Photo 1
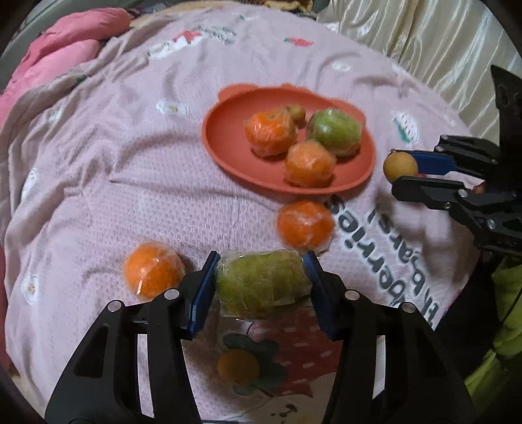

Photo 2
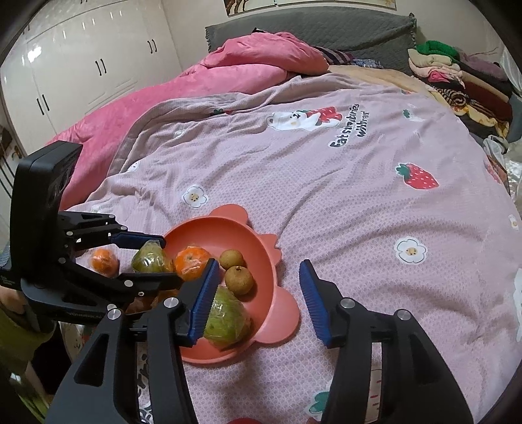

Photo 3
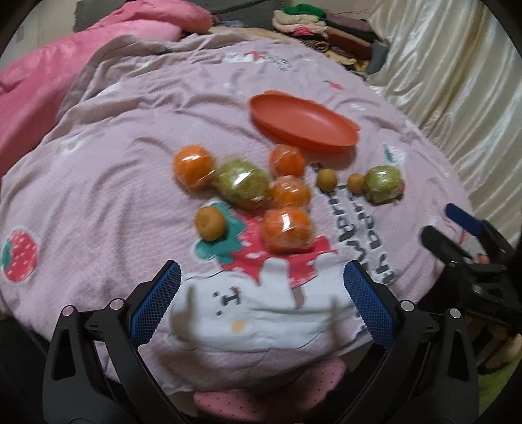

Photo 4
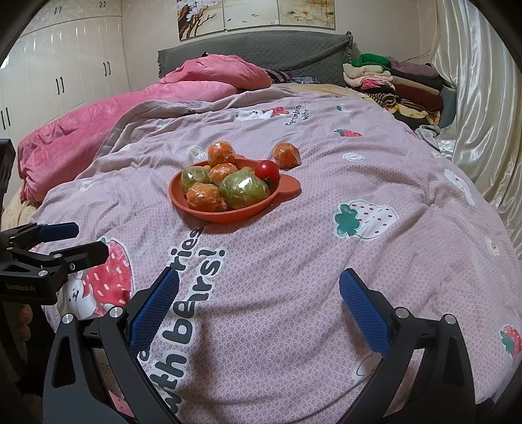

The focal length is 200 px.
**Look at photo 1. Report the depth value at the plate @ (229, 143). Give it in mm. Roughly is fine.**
166 mm

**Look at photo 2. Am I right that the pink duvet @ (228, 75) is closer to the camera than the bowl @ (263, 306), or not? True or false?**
False

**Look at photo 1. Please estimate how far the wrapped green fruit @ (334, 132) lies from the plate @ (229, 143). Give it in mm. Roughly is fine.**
91 mm

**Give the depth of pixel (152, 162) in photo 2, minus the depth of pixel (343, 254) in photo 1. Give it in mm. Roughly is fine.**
200 mm

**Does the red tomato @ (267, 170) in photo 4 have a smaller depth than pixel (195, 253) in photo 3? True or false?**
False

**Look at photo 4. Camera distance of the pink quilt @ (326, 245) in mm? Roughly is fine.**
171 mm

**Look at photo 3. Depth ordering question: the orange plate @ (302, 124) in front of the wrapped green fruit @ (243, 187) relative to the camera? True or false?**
False

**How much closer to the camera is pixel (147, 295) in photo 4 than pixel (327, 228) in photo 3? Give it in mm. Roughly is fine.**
106 mm

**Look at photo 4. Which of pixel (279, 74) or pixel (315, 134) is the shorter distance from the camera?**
Pixel (315, 134)

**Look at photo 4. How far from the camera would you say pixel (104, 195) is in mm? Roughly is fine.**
260 mm

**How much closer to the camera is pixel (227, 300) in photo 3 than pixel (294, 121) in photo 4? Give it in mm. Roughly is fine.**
323 mm

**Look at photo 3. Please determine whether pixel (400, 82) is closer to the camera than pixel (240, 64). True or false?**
False

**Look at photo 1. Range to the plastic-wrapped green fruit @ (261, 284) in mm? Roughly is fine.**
86 mm

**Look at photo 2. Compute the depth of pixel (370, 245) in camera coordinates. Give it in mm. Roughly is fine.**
167 mm

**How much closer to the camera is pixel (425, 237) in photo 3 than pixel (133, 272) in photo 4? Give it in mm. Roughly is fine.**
50 mm

